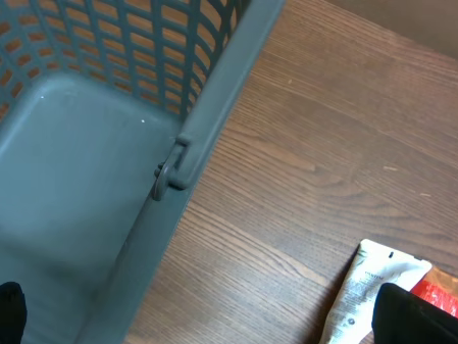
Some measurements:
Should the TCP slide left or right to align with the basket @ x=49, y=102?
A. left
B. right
A
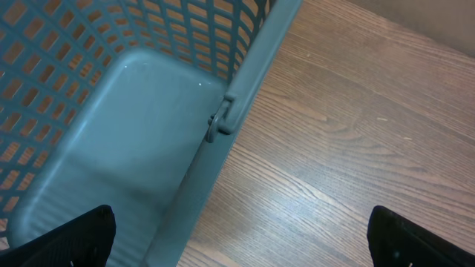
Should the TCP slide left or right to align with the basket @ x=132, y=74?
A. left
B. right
A
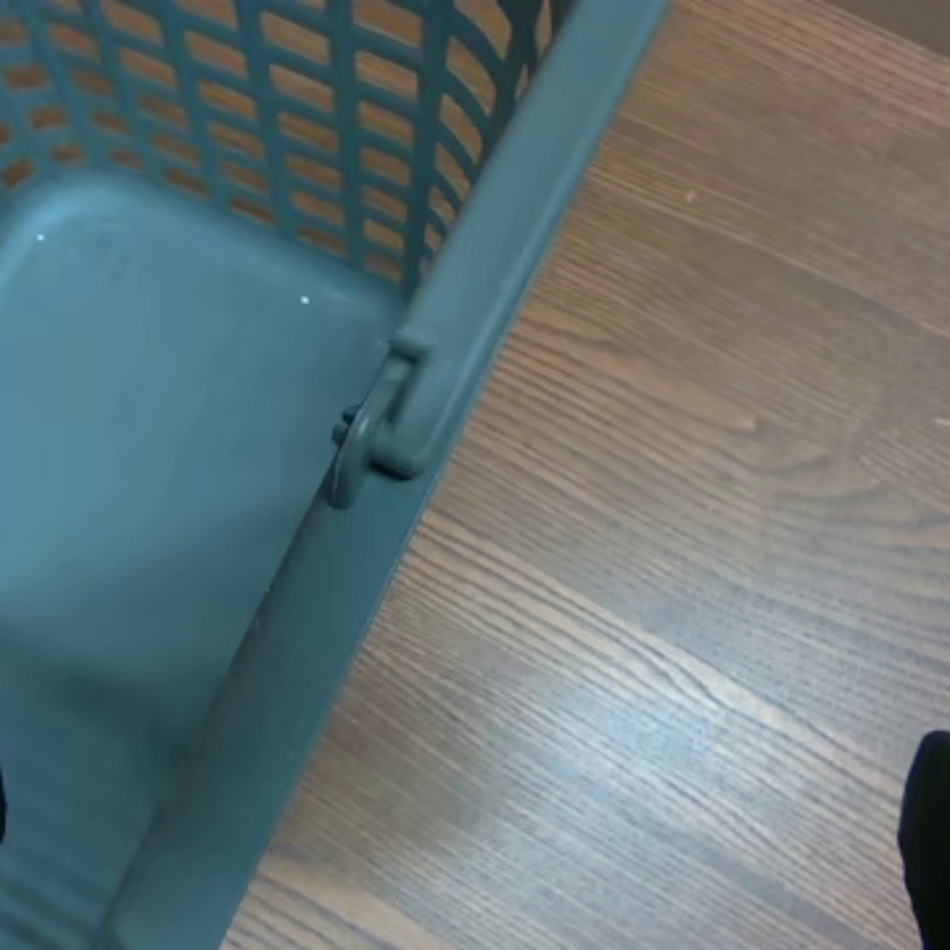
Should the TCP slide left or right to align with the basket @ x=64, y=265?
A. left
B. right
A
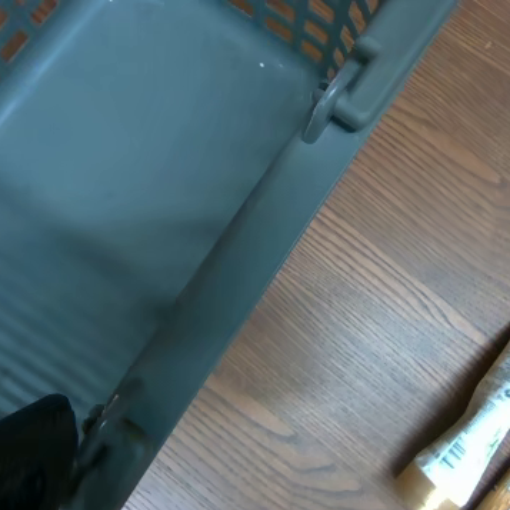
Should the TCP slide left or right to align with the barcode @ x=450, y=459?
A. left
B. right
B
